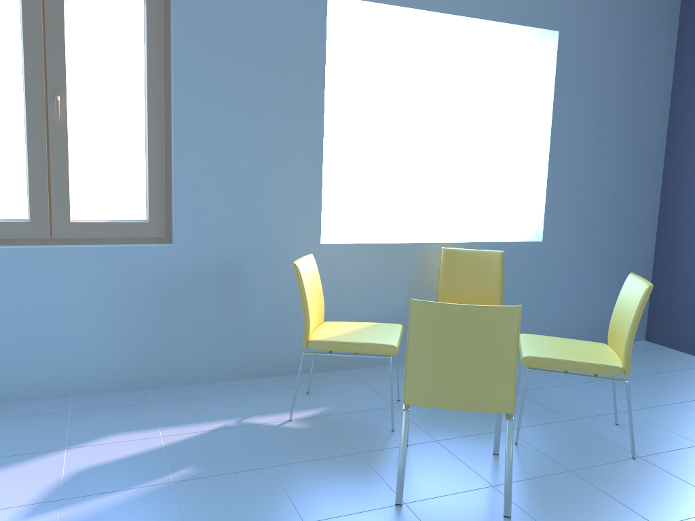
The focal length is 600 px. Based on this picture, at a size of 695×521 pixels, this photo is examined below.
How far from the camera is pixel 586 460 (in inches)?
93.0

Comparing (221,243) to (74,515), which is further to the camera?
(221,243)

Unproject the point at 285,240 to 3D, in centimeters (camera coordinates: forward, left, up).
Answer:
(313, 32, 10)

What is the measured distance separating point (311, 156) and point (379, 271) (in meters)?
0.74

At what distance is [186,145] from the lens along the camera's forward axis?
2.88 metres

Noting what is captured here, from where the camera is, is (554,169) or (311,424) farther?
(554,169)

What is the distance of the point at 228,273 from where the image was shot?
3042 mm

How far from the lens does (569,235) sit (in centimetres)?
385

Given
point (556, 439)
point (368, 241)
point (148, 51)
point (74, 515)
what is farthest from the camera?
point (368, 241)

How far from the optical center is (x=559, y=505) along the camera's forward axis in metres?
2.03

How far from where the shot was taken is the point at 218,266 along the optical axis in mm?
3017

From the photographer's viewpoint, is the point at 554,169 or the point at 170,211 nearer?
the point at 170,211

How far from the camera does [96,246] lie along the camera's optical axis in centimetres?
279

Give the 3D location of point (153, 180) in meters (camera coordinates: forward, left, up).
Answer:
(2.89, 0.93, 0.38)

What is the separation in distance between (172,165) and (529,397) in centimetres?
211

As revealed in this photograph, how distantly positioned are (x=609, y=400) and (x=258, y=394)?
5.77 ft

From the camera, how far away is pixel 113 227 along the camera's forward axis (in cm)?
285

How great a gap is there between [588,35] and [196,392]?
10.1 ft

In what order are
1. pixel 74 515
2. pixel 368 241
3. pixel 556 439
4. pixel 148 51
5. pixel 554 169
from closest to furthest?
pixel 74 515 → pixel 556 439 → pixel 148 51 → pixel 368 241 → pixel 554 169

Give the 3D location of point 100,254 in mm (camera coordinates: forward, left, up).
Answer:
(2798, 1150, 30)

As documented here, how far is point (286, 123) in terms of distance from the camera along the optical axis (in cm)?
305

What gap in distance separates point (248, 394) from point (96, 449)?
799mm

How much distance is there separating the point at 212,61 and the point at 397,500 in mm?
2114
